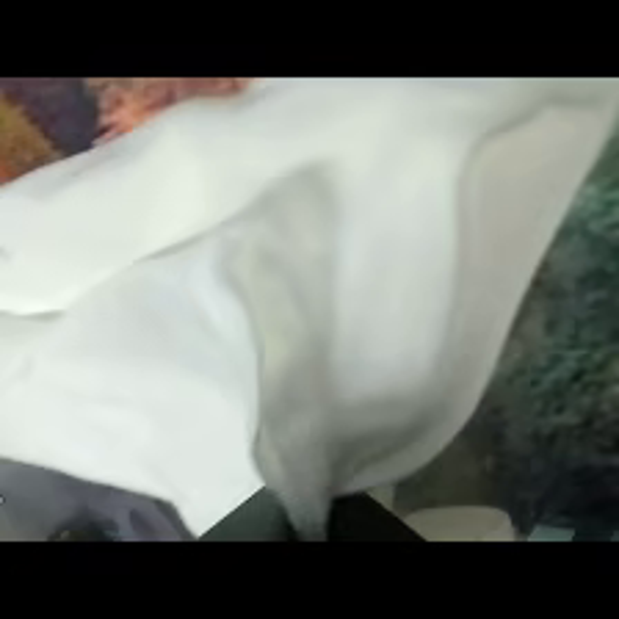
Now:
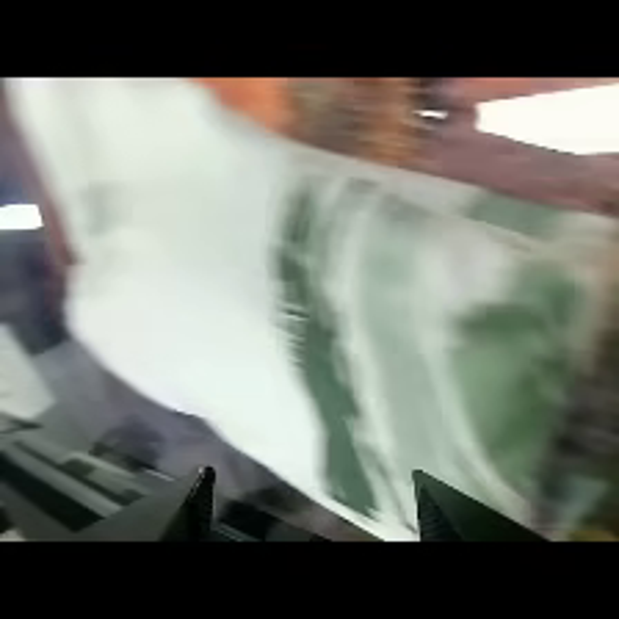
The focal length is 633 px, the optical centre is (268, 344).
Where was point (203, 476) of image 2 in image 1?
on the gripper
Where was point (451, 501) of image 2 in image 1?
on the gripper
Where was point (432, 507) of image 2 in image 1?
on the gripper
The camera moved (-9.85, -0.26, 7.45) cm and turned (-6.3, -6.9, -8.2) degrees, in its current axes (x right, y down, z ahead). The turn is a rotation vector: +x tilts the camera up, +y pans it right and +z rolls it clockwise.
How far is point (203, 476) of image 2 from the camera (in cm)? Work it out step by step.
In image 1: it moves with the camera, so can't triangulate
Depth by eye ≈ 18.5 cm
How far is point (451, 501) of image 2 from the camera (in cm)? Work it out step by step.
In image 1: it moves with the camera, so can't triangulate
Depth by eye ≈ 16.2 cm
